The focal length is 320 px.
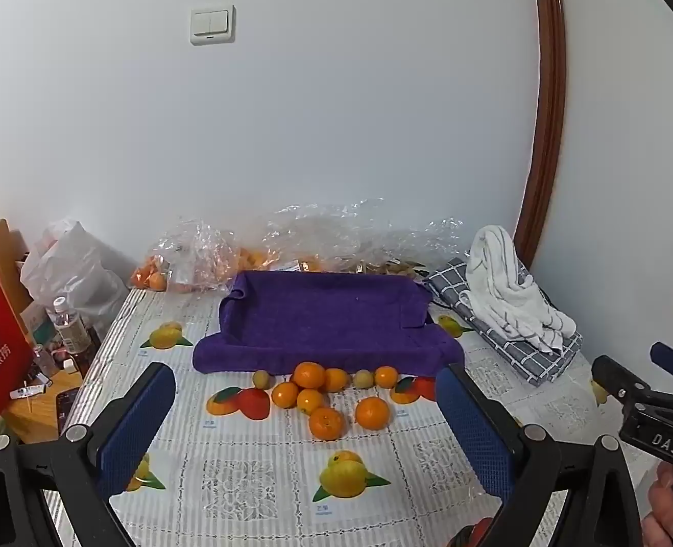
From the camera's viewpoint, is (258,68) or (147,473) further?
(258,68)

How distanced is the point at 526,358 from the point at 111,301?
840mm

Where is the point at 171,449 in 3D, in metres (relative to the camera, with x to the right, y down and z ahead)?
(-0.187, 0.207, 0.287)

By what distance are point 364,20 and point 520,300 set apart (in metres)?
0.614

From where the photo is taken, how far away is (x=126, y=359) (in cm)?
38.6

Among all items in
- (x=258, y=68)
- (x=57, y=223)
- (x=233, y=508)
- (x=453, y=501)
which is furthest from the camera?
(x=57, y=223)

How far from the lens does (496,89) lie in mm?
586

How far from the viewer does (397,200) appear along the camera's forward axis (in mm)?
690

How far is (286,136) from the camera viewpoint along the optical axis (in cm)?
58.3

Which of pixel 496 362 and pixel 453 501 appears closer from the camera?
pixel 453 501

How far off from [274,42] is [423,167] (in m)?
0.416

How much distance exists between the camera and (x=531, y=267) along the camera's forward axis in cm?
77.2

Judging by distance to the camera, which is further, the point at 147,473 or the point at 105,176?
the point at 105,176

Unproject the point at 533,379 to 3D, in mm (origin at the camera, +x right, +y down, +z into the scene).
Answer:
(325, 169, 418)

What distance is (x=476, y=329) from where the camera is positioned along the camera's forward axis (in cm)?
53.0

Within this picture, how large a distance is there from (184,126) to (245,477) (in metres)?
0.618

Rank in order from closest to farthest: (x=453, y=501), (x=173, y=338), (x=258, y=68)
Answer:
(x=453, y=501) < (x=173, y=338) < (x=258, y=68)

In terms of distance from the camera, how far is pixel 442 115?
0.606 metres

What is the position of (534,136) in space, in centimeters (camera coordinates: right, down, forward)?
(53.3, -35.9, 65.3)

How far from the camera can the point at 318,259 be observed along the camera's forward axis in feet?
2.031

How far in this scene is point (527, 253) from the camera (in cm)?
76.8

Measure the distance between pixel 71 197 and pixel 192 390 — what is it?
0.585 metres

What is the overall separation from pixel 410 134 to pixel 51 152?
0.843m
